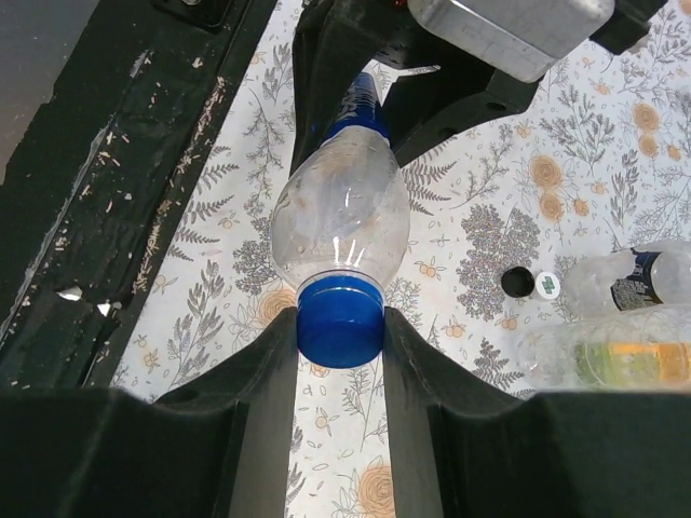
Which of the blue Pepsi label located at (361, 107) or the blue cap located at (339, 307) survives longer if the picture is cropped upward from its bottom? Format: JSON
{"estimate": "the blue Pepsi label"}
After rotating the image 180 degrees, would the blue Pepsi label located at (361, 107) be shown lower than the white cap located at (547, 286)? Format: JSON
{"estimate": "yes"}
A robot reported the white cap located at (547, 286) as the more distant object compared with the blue Pepsi label located at (361, 107). Was that report accurate? Format: JSON
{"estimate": "yes"}
If you subtract the horizontal image position of the white cap located at (547, 286) from that of the blue Pepsi label located at (361, 107), measured from the left edge, is the result positive? Format: JSON
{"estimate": "no"}
Sideways bump of the white cap located at (547, 286) with the gripper: trailing edge is left or right, camera view? Format: JSON
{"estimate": "left"}
After a vertical flip (top swapped with bottom), which half of the image would the dark blue label located at (632, 291) be in, left or right? Format: JSON
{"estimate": "right"}
